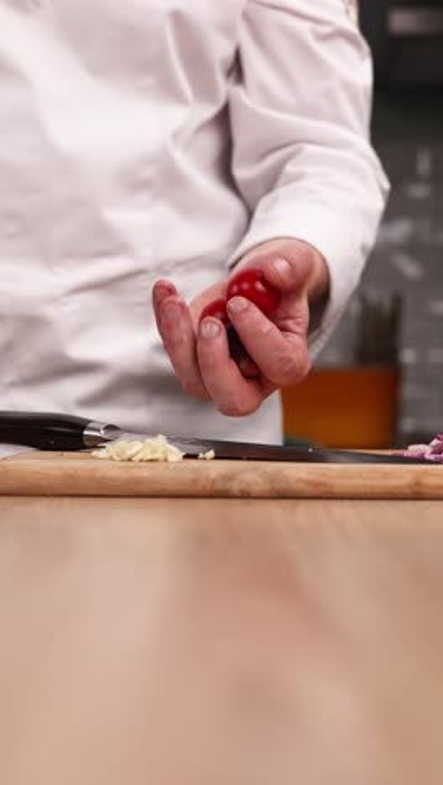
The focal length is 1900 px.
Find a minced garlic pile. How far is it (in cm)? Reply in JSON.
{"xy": [145, 452], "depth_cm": 122.7}
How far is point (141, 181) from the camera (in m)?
1.57
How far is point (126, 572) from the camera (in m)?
1.10
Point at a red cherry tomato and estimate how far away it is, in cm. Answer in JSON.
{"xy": [255, 291], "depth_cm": 135.9}
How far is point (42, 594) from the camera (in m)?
1.09
